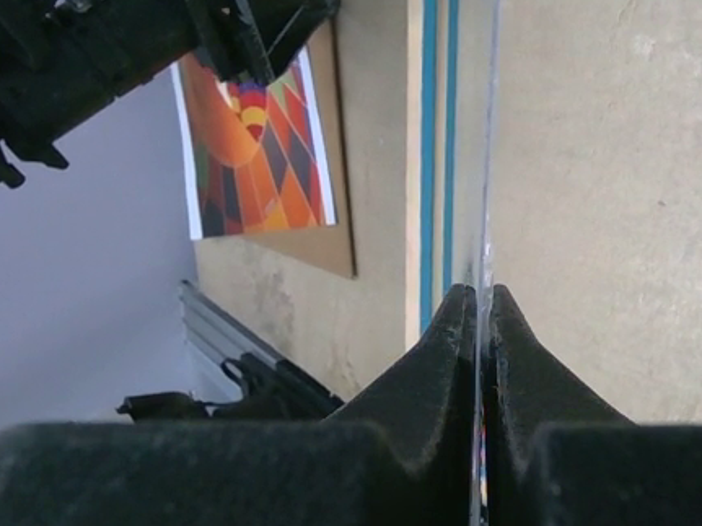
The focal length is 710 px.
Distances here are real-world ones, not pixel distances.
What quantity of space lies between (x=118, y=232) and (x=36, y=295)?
0.106 meters

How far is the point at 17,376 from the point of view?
0.865 metres

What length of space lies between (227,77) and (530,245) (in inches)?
8.50

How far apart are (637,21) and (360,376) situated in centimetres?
36.5

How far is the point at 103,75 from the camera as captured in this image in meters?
0.410

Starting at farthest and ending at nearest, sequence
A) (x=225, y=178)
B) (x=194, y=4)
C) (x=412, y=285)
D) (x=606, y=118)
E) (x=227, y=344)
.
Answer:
(x=227, y=344)
(x=225, y=178)
(x=412, y=285)
(x=194, y=4)
(x=606, y=118)

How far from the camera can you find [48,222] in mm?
835

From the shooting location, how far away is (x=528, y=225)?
36.9 centimetres

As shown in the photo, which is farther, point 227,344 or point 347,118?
point 227,344

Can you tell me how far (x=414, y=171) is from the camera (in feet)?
1.459

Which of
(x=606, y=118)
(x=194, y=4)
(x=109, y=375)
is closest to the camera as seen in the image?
(x=606, y=118)

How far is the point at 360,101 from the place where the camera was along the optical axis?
48.9 centimetres

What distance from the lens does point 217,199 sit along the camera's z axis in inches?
29.83

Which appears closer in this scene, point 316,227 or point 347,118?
point 347,118

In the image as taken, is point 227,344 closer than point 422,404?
No

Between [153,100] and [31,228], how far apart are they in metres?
0.189

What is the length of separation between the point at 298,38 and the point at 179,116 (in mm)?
364

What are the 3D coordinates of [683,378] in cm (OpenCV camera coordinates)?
(15.0, 5.3, 30.1)

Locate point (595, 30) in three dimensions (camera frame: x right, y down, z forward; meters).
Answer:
(0.111, -0.106, 0.304)

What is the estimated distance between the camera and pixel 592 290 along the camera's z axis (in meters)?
0.339

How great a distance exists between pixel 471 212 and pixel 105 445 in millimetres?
395

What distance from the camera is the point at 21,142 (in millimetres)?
409

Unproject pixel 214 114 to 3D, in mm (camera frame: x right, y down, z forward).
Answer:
(-129, -145, 720)
